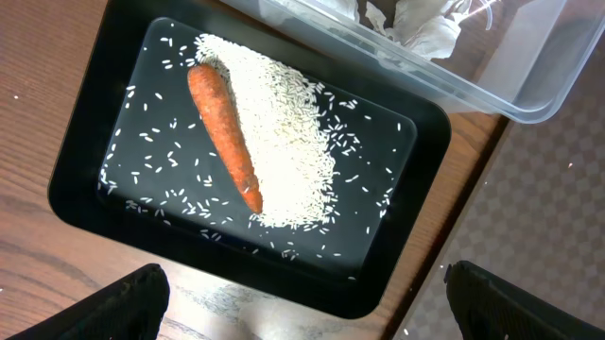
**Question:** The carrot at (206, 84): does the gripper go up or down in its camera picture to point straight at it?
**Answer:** up

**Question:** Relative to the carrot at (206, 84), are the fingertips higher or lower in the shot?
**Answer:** lower

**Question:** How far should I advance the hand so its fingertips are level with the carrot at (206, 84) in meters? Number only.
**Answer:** 0.169

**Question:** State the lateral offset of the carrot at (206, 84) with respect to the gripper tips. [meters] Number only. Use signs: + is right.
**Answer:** -0.075

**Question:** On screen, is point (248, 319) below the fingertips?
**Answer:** yes

